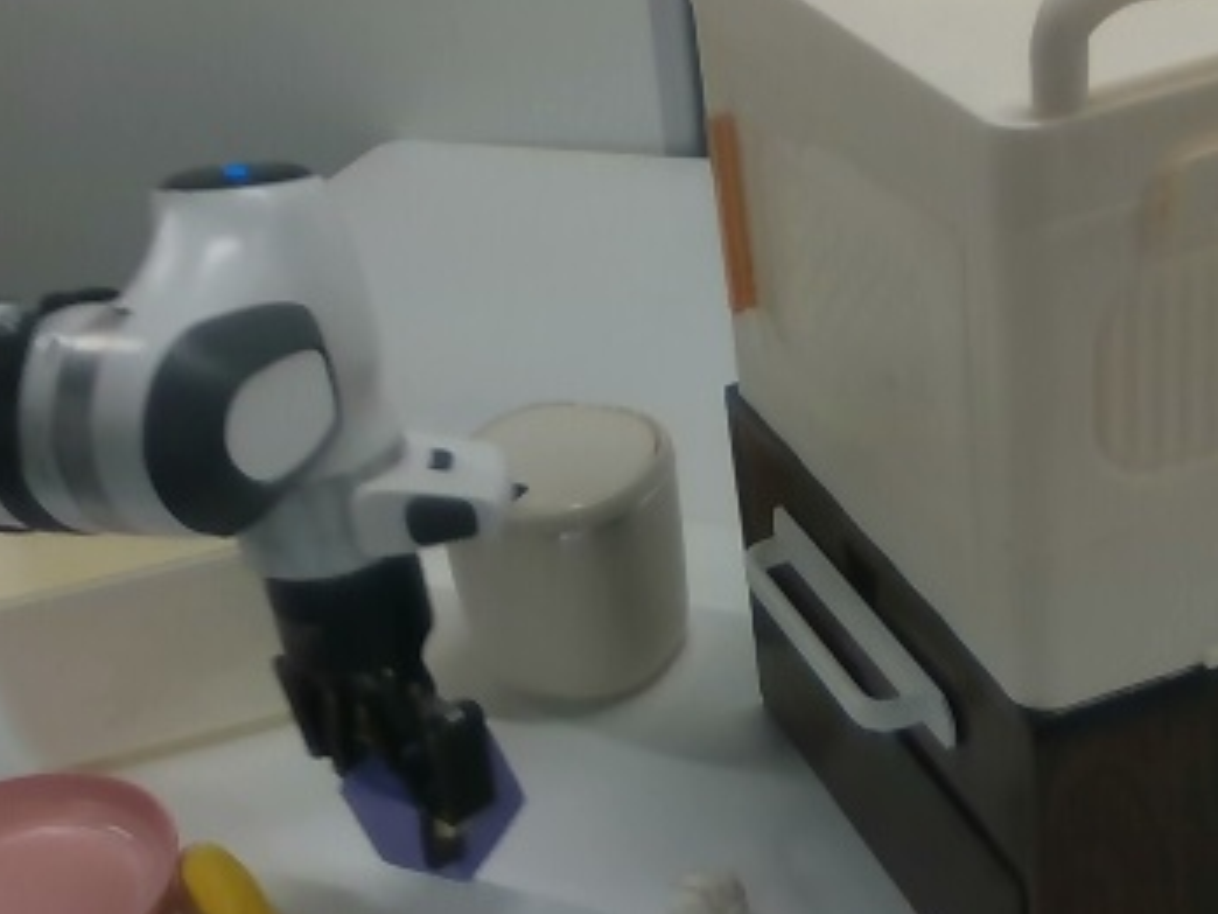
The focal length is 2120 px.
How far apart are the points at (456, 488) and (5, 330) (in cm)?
20.3
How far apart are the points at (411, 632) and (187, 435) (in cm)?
19.2
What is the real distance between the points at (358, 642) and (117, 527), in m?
0.146
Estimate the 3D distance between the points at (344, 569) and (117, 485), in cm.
14.9
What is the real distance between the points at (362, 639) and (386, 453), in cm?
8.8
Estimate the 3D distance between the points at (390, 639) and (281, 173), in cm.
21.9
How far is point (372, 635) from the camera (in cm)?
98.1
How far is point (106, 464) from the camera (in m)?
0.840
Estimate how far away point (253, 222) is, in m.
0.882
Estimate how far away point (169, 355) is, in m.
0.834
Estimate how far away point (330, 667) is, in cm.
98.6
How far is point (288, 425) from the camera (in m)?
0.872
